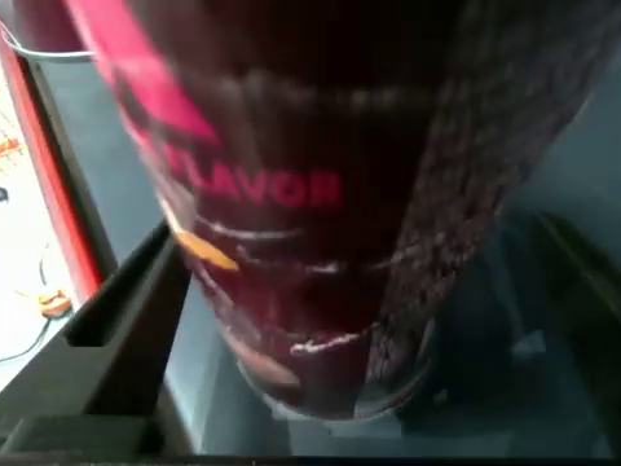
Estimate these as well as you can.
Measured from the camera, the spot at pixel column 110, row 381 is 7.4 cm away.
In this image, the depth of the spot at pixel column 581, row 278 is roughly 9.0 cm.
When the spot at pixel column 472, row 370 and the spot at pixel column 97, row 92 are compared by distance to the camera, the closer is the spot at pixel column 472, row 370.
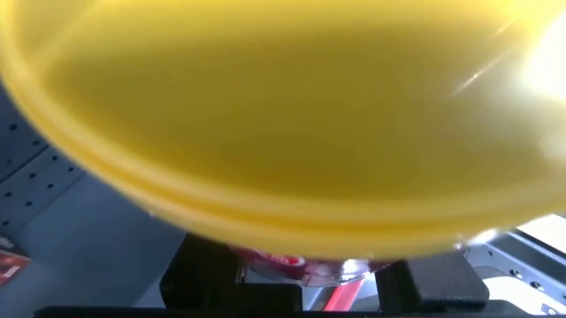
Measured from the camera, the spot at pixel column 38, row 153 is 28.2 cm away.
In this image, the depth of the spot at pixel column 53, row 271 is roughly 27.7 cm.
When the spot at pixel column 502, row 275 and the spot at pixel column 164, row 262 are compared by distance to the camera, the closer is the spot at pixel column 164, row 262.
